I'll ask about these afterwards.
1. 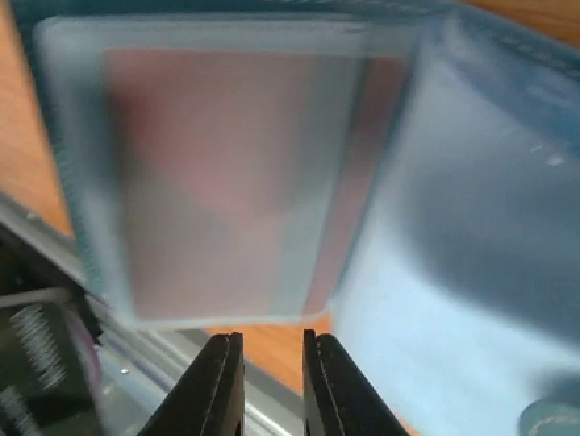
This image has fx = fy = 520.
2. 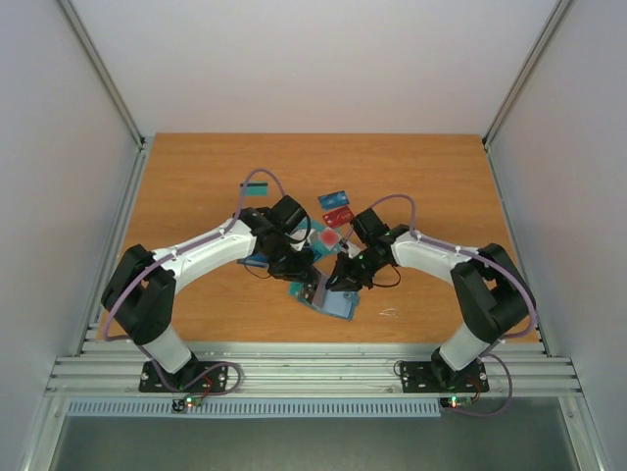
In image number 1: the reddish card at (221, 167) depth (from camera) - 0.102 m
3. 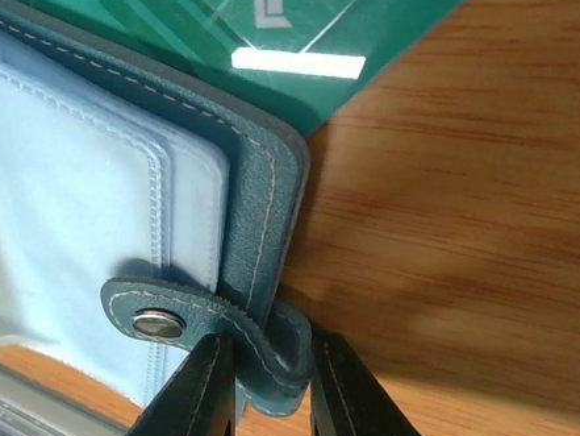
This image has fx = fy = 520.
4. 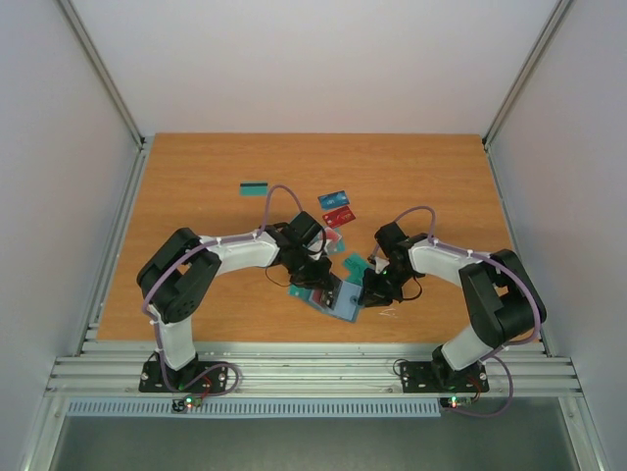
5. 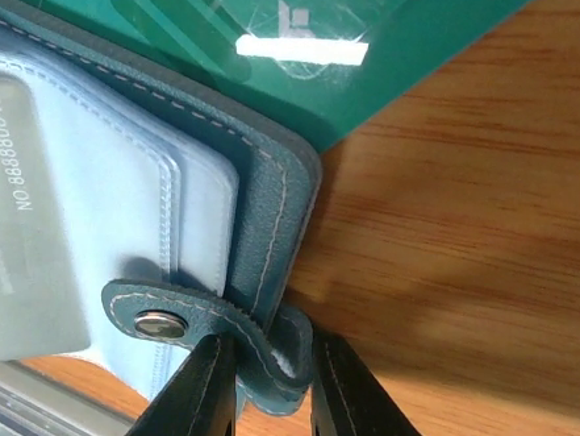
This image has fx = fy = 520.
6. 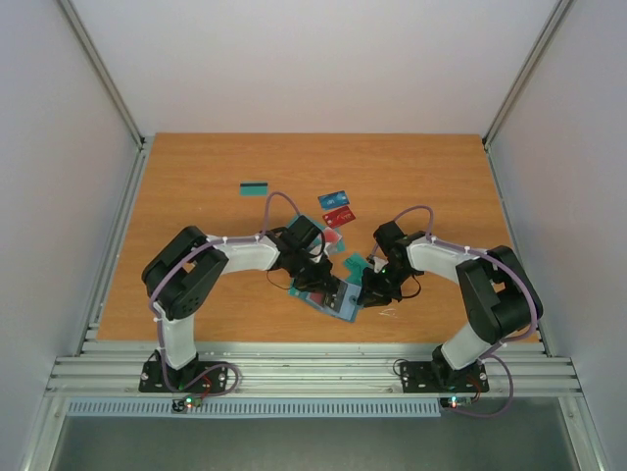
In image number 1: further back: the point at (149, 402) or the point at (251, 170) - The point at (149, 402)
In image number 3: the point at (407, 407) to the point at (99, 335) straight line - 0.067 m
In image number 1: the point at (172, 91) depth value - 0.086 m
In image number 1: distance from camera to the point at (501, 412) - 0.109 m
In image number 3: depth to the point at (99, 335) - 0.116 m
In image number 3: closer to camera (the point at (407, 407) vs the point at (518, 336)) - The point at (518, 336)
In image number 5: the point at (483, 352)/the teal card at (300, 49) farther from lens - The point at (483, 352)
